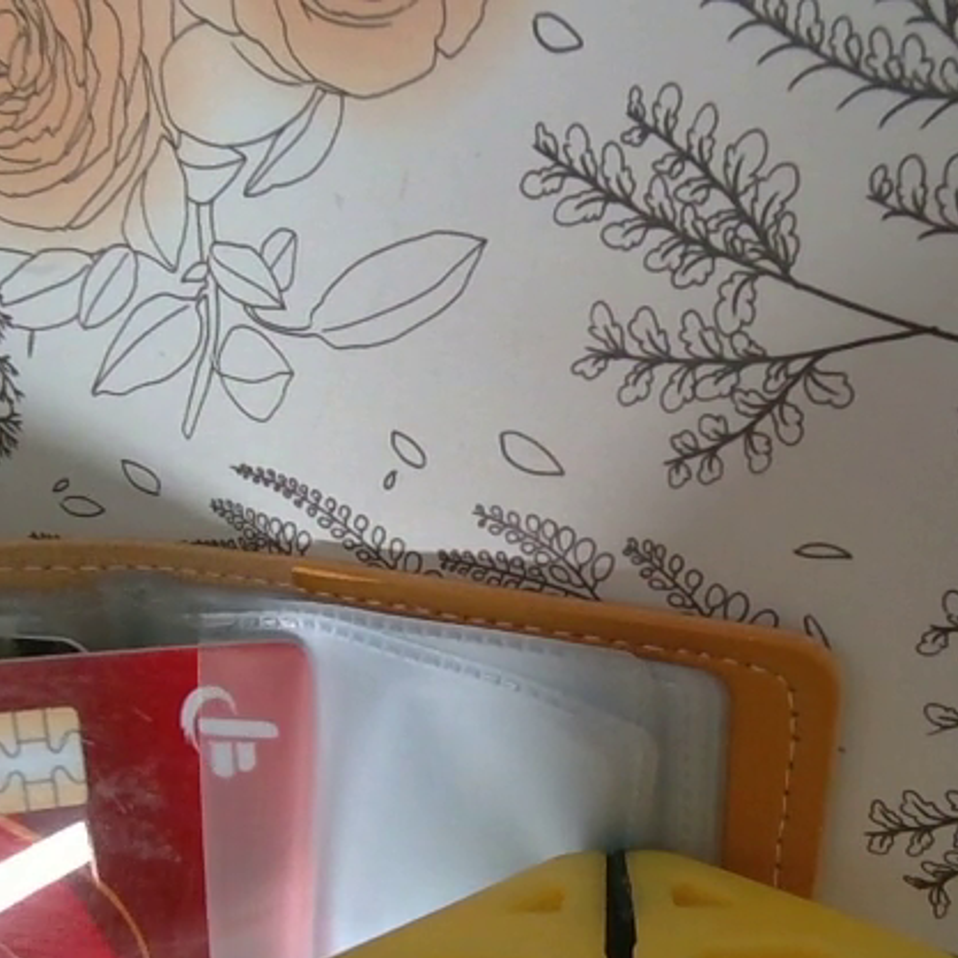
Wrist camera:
fingertip-to-red credit card at pixel x=42, y=791 lateral offset = 59 millimetres left
vertical gripper jog to the red credit card at pixel x=42, y=791 in wrist frame = 11 millimetres up
